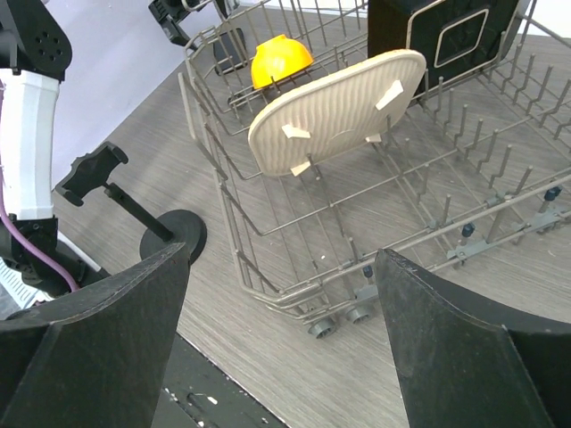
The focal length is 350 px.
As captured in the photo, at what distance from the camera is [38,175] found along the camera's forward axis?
18.80 inches

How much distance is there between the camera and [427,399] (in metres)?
0.095

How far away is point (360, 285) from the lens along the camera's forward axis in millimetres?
430

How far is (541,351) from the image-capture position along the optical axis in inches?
2.10

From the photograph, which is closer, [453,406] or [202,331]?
[453,406]

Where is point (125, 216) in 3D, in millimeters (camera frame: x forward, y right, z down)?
(619, -287, 5)

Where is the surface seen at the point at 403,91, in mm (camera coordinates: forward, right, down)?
(374, 126, -132)

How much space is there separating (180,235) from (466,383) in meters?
0.505

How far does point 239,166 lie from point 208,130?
0.160 m

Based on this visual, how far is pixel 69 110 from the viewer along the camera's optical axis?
75.9 centimetres

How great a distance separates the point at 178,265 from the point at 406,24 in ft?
1.147

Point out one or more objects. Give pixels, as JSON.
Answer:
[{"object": "wire rack", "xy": [294, 297]}]

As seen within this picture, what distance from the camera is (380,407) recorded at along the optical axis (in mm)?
365

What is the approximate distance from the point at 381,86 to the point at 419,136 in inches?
8.24

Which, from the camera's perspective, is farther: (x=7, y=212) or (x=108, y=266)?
(x=108, y=266)

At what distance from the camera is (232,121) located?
671mm

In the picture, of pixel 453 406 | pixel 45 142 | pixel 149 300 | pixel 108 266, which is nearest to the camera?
pixel 453 406

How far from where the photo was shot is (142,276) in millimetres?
104
